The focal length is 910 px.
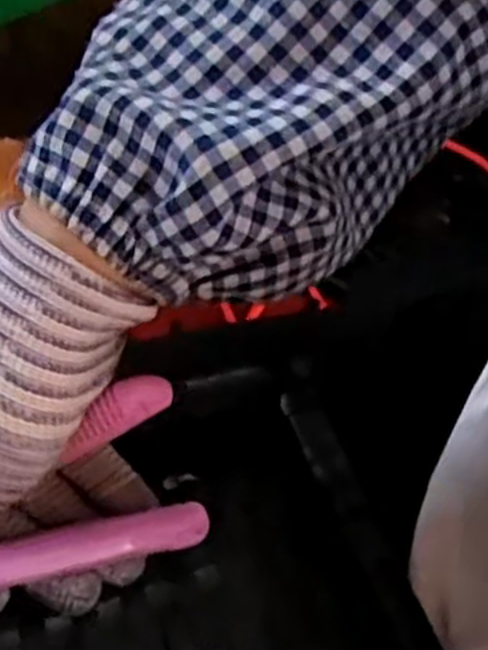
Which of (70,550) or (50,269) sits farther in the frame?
(70,550)

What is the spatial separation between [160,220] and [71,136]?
0.110 feet

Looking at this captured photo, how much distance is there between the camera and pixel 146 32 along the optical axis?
0.25 meters

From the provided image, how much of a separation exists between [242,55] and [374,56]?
0.04 metres

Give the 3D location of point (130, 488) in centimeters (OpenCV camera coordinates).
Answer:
(-4.0, 5.7, 32.1)

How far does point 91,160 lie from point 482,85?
0.11 meters

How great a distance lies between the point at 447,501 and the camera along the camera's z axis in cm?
34.4

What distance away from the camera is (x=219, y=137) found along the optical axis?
0.22m

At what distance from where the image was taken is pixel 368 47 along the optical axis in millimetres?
238

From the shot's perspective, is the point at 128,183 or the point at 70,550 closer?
the point at 128,183

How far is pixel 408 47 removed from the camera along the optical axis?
23.6 centimetres

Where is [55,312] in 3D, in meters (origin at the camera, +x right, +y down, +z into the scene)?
(-0.049, -0.003, 0.230)

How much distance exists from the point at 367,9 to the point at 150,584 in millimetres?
209

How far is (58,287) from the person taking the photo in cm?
22.9

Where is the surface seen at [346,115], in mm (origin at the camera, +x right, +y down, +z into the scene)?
(25, -53, 226)

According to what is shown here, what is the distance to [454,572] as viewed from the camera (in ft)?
1.08

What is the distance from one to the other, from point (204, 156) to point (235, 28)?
0.04 metres

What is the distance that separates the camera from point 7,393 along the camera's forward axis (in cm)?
22.7

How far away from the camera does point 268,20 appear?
9.26 inches

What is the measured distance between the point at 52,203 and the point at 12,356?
0.133 ft
